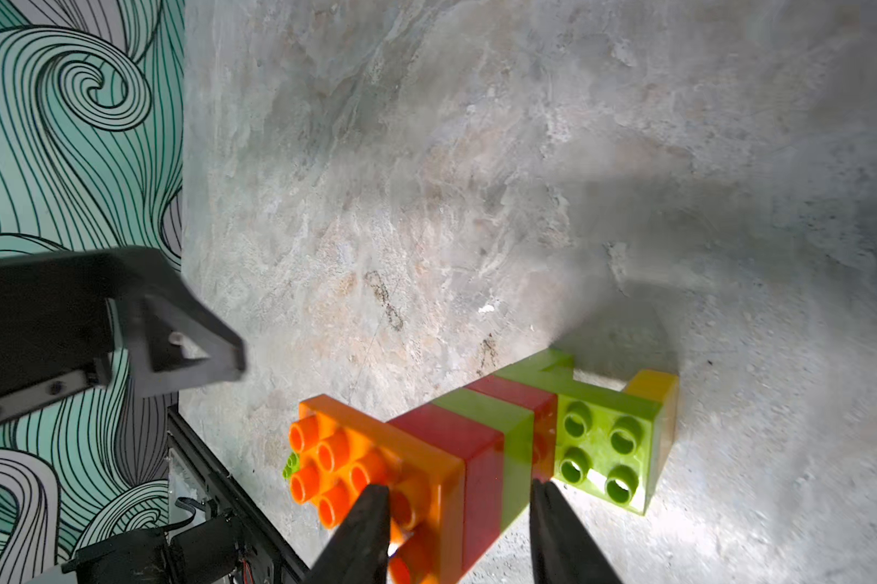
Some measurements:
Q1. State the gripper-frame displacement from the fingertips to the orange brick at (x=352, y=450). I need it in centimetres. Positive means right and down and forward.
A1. [-2.9, -0.4, 1.2]

